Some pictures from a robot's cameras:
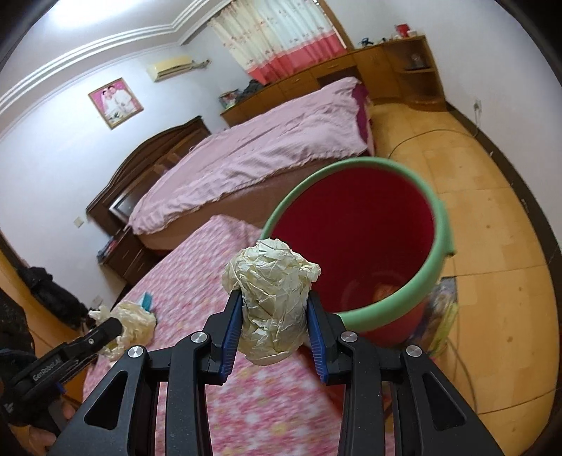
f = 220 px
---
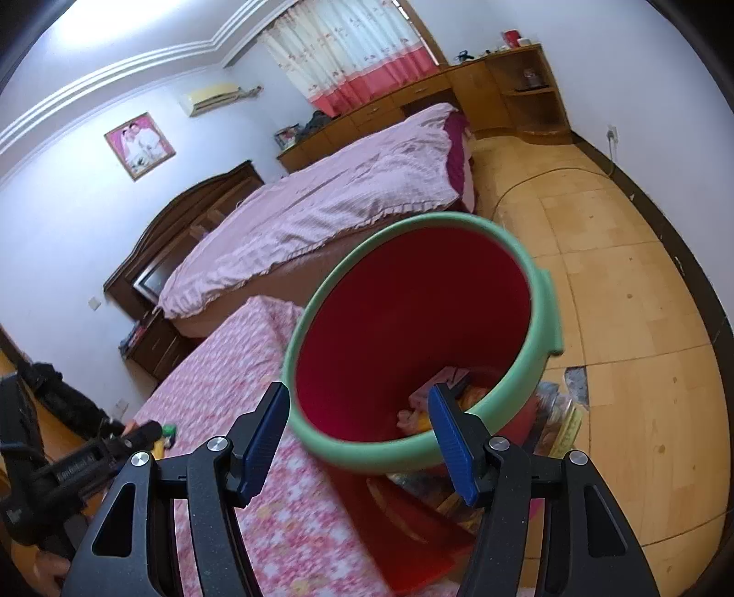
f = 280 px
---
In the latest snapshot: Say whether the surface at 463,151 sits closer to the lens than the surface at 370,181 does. No
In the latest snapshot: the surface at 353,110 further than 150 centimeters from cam Yes
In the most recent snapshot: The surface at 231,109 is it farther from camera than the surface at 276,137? No
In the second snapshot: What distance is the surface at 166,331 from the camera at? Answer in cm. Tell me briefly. About 166 centimeters from the camera.
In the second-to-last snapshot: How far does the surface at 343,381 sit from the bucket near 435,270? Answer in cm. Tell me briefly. They're about 15 centimeters apart.
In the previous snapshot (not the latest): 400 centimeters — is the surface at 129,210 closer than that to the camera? Yes
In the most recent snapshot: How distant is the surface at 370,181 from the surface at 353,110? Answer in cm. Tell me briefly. My estimate is 246 centimeters.
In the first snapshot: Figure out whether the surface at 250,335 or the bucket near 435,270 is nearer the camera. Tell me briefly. The closer one is the surface at 250,335.
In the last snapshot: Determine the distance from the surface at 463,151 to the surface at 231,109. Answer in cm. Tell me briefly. The distance is about 296 centimeters.
